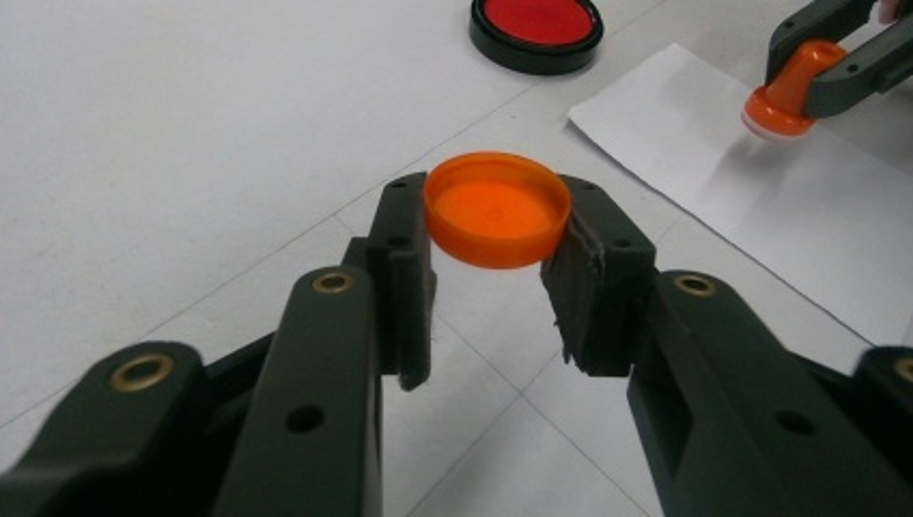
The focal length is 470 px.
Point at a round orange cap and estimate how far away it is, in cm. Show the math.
Position in the image: (496, 207)
Opposite edges: (427, 210), (571, 210)
Size in pixels = 571 − 427 = 144 px
Physical size ≈ 3.1 cm
Depth = focal length × physical size ÷ size in pixels = 470 × 3.1 ÷ 144 = 10.1 cm
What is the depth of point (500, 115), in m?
0.210
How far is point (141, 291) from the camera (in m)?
0.146
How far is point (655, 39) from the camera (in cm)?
25.7
